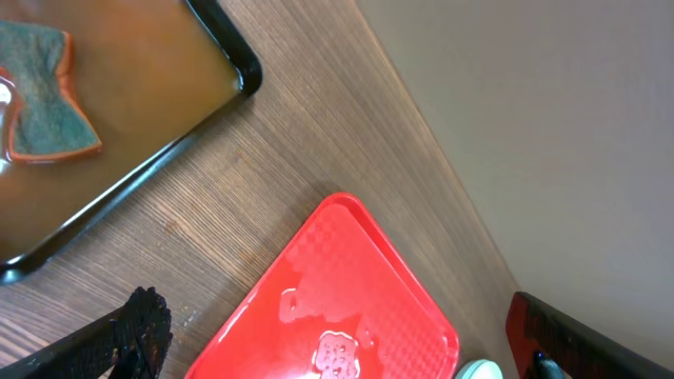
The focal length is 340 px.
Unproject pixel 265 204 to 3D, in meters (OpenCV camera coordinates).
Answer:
(-0.079, 0.015, 0.379)

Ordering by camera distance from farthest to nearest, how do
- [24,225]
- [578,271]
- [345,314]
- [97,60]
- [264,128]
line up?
[578,271] > [345,314] > [264,128] > [97,60] > [24,225]

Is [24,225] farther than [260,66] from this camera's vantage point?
No

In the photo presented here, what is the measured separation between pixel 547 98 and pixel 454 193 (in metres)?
0.232

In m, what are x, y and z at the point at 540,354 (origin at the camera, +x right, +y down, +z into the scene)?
(0.048, 0.039, 0.080)

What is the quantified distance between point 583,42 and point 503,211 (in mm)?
327

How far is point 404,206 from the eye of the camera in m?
0.527

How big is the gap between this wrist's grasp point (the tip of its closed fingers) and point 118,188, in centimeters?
26.9

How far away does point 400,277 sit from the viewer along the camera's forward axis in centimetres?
51.1

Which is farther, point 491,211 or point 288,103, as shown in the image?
point 491,211

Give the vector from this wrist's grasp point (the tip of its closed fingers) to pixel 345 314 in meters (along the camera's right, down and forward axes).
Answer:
(0.012, 0.127, 0.349)

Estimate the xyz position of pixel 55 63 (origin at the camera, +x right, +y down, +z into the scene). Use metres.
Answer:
(-0.203, -0.091, 0.243)

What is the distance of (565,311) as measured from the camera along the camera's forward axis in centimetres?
73.5

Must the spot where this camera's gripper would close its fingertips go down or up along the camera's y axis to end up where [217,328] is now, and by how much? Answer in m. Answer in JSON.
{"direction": "down", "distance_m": 0.105}

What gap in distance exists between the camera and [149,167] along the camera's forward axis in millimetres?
302

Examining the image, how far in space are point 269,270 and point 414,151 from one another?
0.980 ft

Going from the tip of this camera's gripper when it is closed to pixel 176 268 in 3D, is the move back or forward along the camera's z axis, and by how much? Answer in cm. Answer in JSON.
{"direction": "forward", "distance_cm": 22.3}

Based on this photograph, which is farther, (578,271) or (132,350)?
(578,271)

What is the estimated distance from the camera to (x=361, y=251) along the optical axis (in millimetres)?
463

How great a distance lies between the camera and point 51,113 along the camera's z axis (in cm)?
24.0

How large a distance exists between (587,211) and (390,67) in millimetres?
365

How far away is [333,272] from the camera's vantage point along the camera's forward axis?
43.3cm

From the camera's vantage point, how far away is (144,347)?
84mm

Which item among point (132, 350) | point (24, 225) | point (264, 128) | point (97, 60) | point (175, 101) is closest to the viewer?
point (132, 350)

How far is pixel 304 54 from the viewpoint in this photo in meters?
0.415

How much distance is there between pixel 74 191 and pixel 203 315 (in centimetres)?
15.8

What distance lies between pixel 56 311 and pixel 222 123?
8.27 inches
